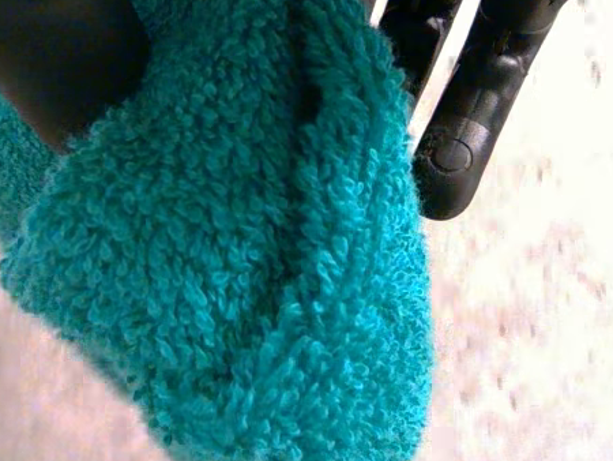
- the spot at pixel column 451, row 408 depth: 501 millimetres.
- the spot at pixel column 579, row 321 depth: 554 millimetres.
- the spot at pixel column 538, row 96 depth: 553 millimetres.
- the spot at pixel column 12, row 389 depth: 381 millimetres.
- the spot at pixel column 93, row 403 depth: 399 millimetres.
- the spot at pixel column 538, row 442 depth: 530 millimetres.
